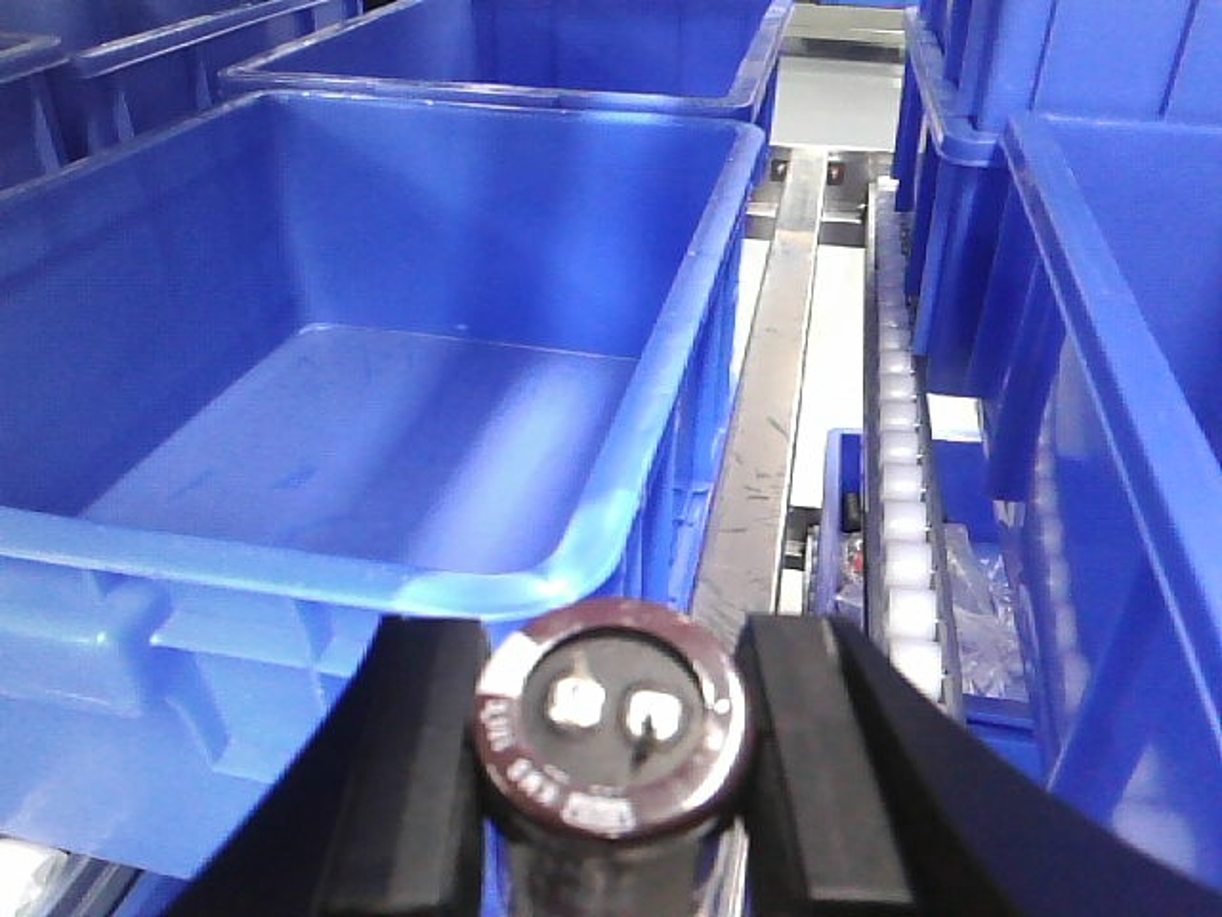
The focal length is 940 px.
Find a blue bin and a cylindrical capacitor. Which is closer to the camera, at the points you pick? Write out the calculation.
Blue bin: at (350, 362), depth ≈ 63.6 cm
Cylindrical capacitor: at (613, 726), depth ≈ 9.2 cm
Comparison: 9.2 < 63.6
Closer to the camera: cylindrical capacitor
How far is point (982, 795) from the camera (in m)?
0.078
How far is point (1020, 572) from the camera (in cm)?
44.0
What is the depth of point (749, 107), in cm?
56.8
